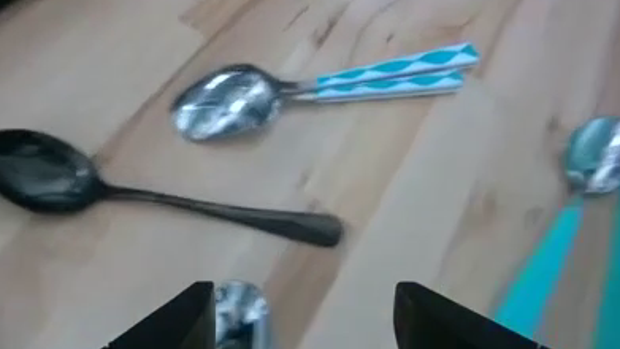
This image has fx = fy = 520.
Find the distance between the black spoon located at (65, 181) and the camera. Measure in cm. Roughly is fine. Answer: roughly 21cm
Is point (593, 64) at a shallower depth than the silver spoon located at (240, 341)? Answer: no
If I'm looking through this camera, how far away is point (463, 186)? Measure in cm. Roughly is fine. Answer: roughly 30cm
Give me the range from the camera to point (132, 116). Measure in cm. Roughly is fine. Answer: roughly 26cm
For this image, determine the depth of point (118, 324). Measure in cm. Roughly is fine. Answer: roughly 20cm
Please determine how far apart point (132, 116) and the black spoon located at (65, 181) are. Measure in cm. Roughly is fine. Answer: roughly 6cm
